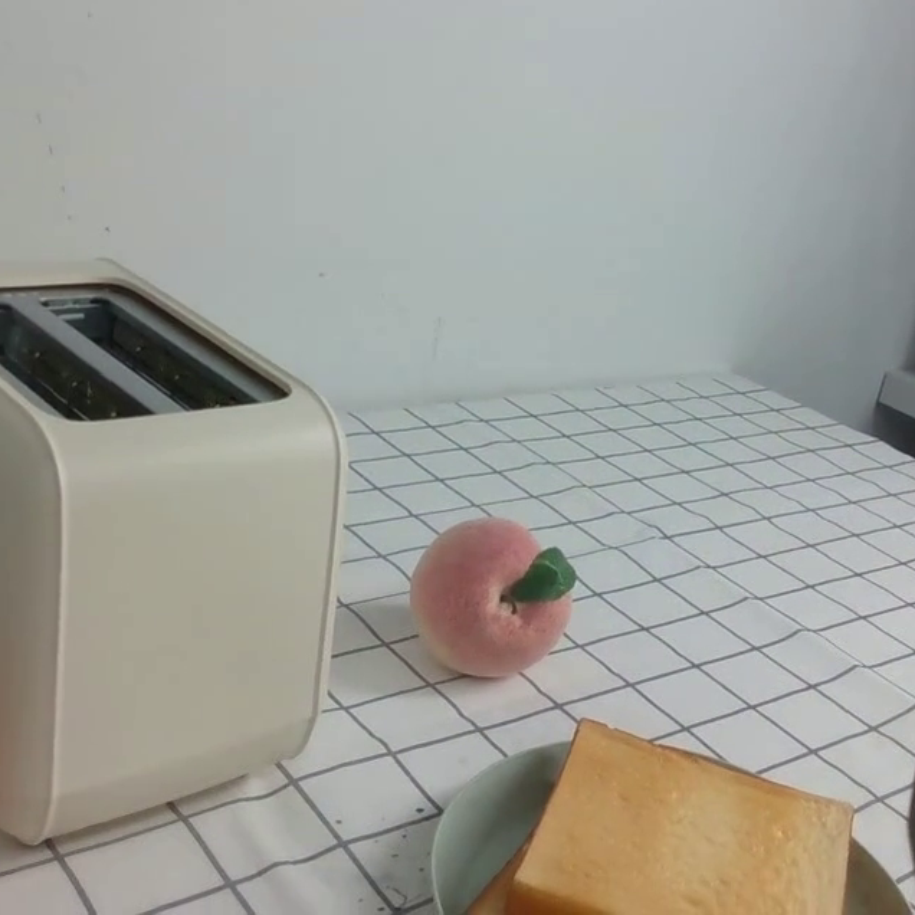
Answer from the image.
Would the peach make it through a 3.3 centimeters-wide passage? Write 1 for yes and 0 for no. 0
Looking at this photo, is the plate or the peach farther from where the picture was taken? the peach
